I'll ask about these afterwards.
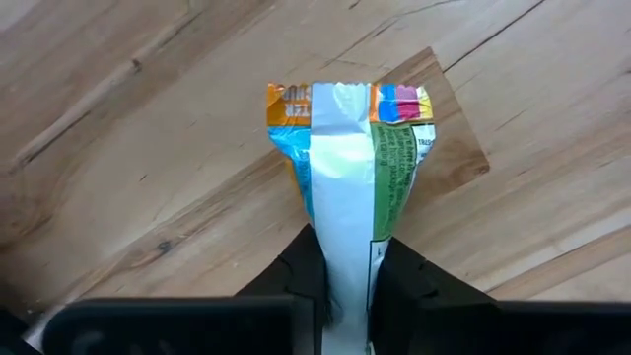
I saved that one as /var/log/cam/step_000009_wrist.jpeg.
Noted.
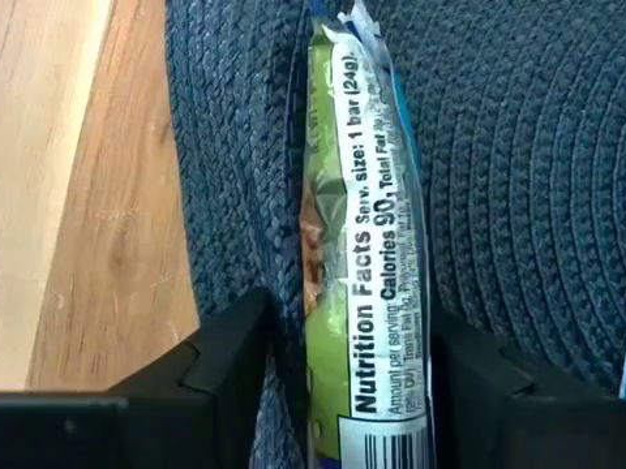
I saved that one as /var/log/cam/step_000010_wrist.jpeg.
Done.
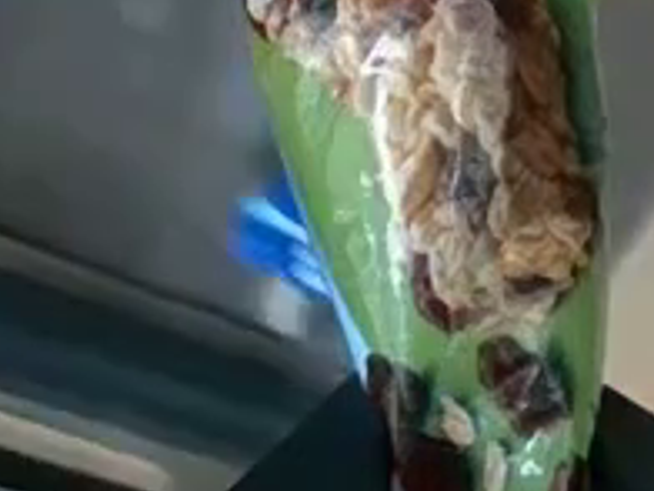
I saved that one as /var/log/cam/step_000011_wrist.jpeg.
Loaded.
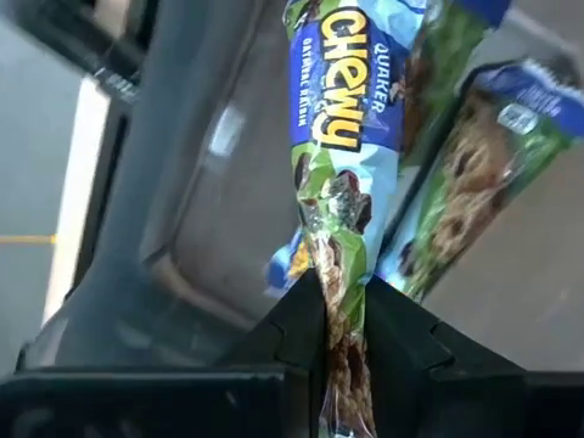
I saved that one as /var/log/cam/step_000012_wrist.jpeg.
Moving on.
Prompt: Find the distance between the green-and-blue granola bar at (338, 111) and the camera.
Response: 95 millimeters.

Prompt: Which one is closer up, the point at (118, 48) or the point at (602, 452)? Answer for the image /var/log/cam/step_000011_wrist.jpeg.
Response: The point at (602, 452).

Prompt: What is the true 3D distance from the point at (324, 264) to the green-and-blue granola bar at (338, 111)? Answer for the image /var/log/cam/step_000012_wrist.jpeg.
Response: 37 millimeters.

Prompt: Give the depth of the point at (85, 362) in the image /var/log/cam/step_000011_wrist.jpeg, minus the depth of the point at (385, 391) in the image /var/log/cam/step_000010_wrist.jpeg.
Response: 188 millimeters.

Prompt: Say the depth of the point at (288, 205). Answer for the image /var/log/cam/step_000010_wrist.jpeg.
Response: 93 millimeters.

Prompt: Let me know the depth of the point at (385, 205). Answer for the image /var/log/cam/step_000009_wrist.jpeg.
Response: 71 millimeters.

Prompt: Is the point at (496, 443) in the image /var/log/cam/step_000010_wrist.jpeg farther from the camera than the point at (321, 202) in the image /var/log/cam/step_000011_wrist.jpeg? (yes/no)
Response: No.

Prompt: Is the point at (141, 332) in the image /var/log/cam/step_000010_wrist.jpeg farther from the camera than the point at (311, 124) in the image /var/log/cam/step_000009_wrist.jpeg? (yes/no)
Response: Yes.

